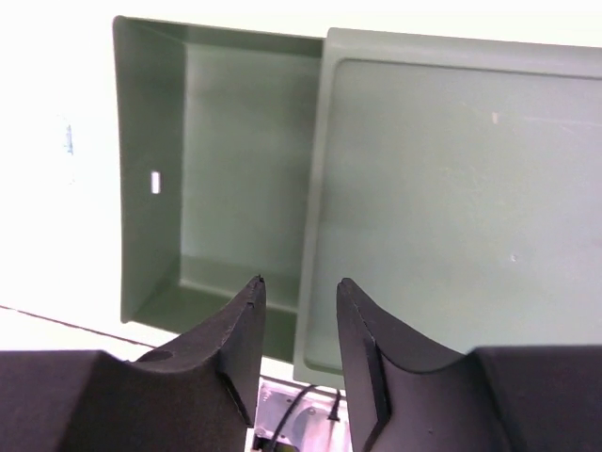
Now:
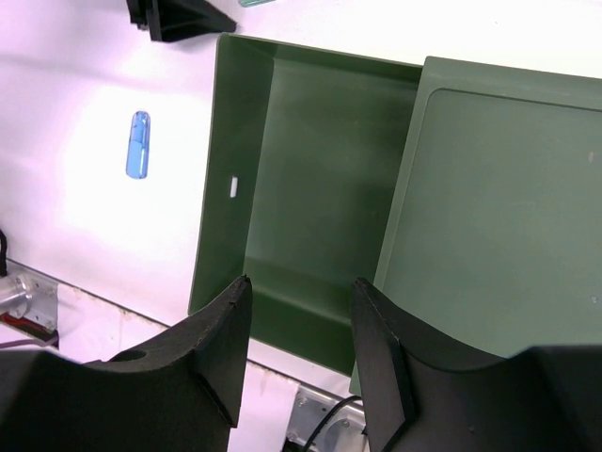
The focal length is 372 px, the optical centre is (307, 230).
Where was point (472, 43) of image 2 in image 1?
[393, 20]
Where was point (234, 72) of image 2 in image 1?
[138, 59]
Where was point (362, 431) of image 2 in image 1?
[328, 417]
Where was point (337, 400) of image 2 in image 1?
[300, 390]
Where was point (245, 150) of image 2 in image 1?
[165, 142]
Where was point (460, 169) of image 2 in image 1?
[373, 140]
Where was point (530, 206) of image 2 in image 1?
[444, 171]
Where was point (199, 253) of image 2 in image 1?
[124, 255]
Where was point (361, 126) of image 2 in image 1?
[283, 108]
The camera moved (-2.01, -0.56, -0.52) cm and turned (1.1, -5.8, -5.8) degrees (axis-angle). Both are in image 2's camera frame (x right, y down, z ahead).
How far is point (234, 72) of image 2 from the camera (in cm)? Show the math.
In image 1: (138, 59)
Lens distortion: small
With the camera's turn undone = (138, 59) rotated by (-1.1, 5.8, 5.8) degrees = (199, 60)
Parallax in x = 199 - 234 = -35 px
Pixels from centre = 199 - 307 = -108 px
Depth = (focal length · move right - pixels from centre · move ahead) / parallax = (372 · (-2.01) - (-108) · (-0.52)) / (-35) = (-747.72 - 56.16) / (-35) = -803.88 / (-35) = 23.0 cm
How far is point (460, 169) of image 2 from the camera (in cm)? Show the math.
In image 1: (373, 140)
Lens distortion: small
With the camera's turn undone = (373, 140) rotated by (-1.1, 5.8, 5.8) degrees = (421, 155)
Parallax in x = 421 - 460 = -39 px
Pixels from centre = 421 - 307 = 114 px
Depth = (focal length · move right - pixels from centre · move ahead) / parallax = (372 · (-2.01) - 114 · (-0.52)) / (-39) = (-747.72 - (-59.28)) / (-39) = -688.44 / (-39) = 17.7 cm
